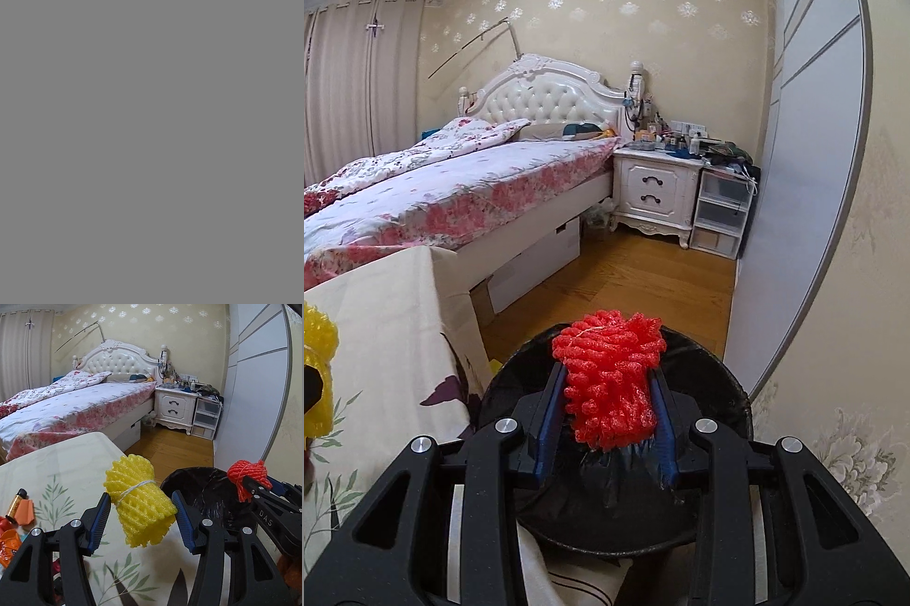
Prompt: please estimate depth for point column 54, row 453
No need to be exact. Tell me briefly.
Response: Maybe 0.3 metres.

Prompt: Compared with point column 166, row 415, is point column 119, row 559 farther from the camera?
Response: no

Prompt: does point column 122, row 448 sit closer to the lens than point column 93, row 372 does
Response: yes

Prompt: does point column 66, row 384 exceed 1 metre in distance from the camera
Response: yes

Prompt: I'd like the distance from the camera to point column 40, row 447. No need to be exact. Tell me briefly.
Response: Depth: 0.5 metres.

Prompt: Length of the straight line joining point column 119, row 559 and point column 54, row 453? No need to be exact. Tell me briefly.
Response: 0.3 metres or so.

